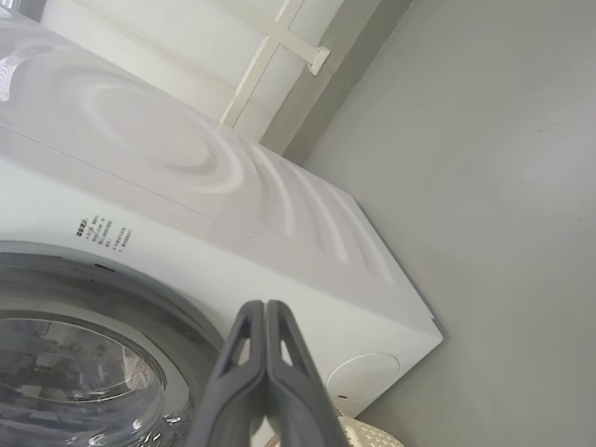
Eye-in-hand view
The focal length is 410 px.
(1) What's the distance from my viewpoint to the point at 226,280?
[A] 96cm
[B] 208cm
[C] 449cm
[D] 44cm
Solution: D
(2) Need the farther of the point at 490,344 and the point at 133,34 from the camera.
[A] the point at 133,34
[B] the point at 490,344
Solution: A
(3) Find the distance between the point at 340,270 and the camera.
[A] 58cm
[B] 111cm
[C] 212cm
Solution: A
(4) Tell me the distance between the camera and the point at 288,85.
[A] 46cm
[B] 143cm
[C] 26cm
[D] 81cm
Solution: B
(5) what's the gap in depth from the point at 117,254 to the point at 306,75
[A] 66cm
[B] 98cm
Solution: B
